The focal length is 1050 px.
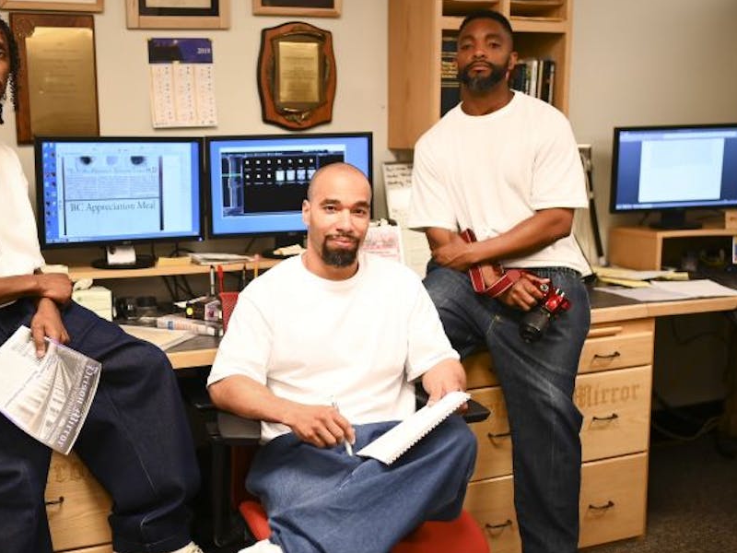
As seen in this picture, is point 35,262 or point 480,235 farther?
point 480,235

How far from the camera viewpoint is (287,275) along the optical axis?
2.28 metres

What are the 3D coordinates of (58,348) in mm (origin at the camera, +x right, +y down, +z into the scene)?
(-669, 155, 2215)

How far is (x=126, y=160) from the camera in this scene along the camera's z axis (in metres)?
2.96

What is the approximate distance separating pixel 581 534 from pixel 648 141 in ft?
4.85

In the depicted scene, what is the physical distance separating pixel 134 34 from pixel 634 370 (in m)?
1.80

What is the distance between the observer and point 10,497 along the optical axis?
6.98 feet

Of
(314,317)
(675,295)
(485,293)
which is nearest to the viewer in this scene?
(314,317)

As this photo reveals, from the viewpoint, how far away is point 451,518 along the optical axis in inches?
84.2

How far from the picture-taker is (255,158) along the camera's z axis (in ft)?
10.4

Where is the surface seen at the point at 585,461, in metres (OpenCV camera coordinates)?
(0.63, 0.54, 3.11)

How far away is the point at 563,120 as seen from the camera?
9.52 ft

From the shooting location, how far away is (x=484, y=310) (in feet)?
9.21

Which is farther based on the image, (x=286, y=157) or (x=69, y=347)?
(x=286, y=157)

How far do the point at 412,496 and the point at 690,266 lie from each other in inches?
85.6

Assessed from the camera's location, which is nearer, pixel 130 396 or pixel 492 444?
pixel 130 396

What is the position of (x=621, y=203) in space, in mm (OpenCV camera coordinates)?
(902, -260, 3866)

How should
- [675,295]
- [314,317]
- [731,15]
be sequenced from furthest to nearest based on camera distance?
[731,15], [675,295], [314,317]

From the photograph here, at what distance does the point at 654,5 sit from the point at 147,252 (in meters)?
2.25

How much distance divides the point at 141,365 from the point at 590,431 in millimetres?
1410

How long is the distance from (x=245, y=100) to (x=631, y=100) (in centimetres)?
162

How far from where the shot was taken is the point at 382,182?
3592 millimetres

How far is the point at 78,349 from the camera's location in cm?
232
